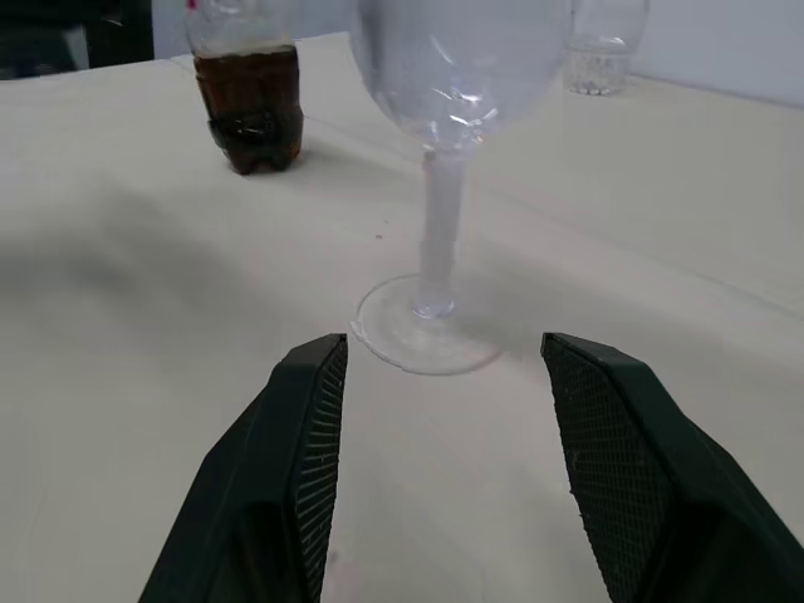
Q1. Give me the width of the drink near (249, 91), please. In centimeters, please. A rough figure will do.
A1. 6 cm

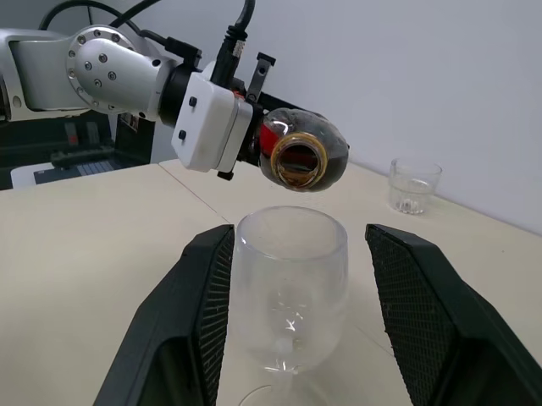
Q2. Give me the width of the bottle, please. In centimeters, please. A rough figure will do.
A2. 5 cm

